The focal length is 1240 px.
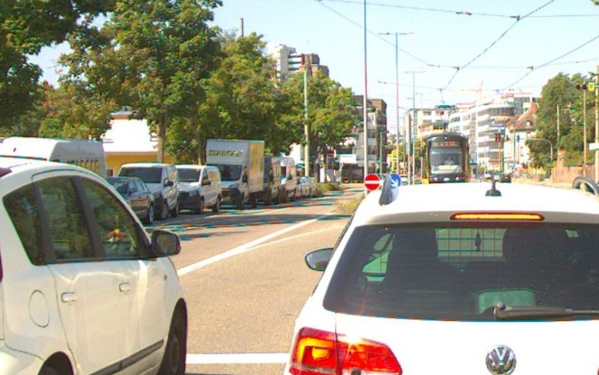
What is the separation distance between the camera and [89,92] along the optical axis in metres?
47.1

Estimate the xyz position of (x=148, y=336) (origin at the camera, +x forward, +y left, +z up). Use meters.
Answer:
(7.64, 0.89, -0.85)

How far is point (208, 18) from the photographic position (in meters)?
56.5

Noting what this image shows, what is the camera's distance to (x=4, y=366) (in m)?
5.55

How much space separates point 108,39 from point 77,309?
42.2 meters

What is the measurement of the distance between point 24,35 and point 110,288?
29031 millimetres

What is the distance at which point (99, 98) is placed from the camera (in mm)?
47367

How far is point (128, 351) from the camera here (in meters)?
7.11

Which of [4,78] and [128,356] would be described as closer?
[128,356]

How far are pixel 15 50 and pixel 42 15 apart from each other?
1123mm

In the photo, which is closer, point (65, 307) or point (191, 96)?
point (65, 307)

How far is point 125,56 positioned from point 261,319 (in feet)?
115

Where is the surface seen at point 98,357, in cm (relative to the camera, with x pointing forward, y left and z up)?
(656, 102, -83)

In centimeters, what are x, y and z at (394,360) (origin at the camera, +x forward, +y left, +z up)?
(450, -35, -60)

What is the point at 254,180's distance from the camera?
2416 inches

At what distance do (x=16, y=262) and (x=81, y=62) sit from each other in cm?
4225

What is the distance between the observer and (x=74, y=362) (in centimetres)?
621

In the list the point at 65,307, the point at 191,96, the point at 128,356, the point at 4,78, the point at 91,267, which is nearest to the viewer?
the point at 65,307

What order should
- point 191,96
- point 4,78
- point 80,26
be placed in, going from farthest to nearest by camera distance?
point 191,96, point 80,26, point 4,78

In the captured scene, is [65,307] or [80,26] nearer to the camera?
[65,307]

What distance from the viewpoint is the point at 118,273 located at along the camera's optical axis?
7.02m

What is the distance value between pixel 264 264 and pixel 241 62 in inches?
2086

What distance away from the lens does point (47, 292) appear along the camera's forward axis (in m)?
5.95
